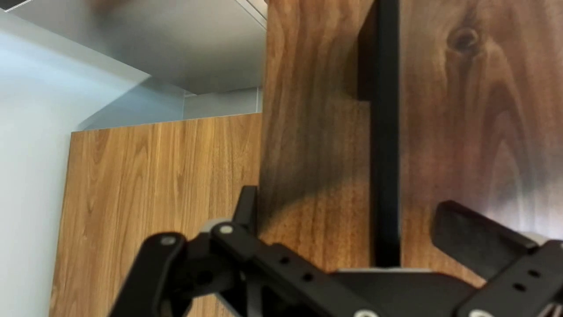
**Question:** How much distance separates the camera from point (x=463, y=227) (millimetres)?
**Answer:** 132 mm

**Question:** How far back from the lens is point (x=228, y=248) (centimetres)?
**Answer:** 10.4 cm

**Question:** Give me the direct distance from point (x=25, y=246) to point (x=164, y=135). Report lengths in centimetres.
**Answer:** 38.5 cm

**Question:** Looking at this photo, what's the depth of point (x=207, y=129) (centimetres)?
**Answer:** 54.8 cm

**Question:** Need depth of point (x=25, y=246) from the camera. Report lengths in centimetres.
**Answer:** 66.0 cm

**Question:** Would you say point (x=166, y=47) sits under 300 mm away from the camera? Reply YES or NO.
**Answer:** NO

